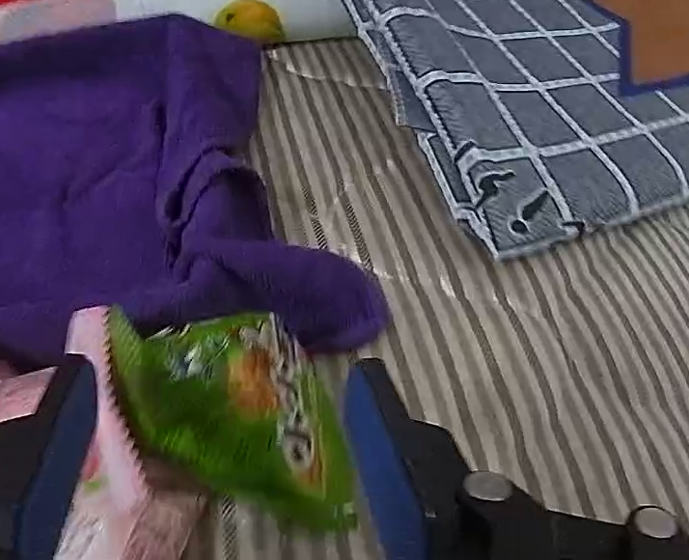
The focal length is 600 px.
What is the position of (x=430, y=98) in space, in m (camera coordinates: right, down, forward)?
(0.039, -0.076, 0.245)

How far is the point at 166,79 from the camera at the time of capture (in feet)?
0.914

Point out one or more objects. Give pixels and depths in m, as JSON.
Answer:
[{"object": "checked cloth", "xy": [544, 43], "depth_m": 0.302}, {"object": "green packet", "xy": [235, 420], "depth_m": 0.149}]

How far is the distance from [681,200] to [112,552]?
268mm

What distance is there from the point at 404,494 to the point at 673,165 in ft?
0.772

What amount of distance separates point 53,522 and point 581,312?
0.201 m

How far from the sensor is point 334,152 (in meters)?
0.280

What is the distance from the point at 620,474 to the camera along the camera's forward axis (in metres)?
0.179

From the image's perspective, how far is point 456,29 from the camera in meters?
0.282

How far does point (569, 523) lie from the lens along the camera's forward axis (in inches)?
3.28

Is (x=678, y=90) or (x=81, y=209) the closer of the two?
(x=81, y=209)

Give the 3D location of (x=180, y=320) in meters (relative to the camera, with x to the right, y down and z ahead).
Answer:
(-0.049, 0.013, 0.175)

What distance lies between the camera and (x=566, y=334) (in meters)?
0.218

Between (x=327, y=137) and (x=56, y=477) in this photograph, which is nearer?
(x=56, y=477)

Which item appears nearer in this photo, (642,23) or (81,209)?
(81,209)

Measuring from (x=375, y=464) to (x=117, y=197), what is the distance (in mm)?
185

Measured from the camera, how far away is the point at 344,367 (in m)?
0.203

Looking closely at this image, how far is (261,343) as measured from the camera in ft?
0.522
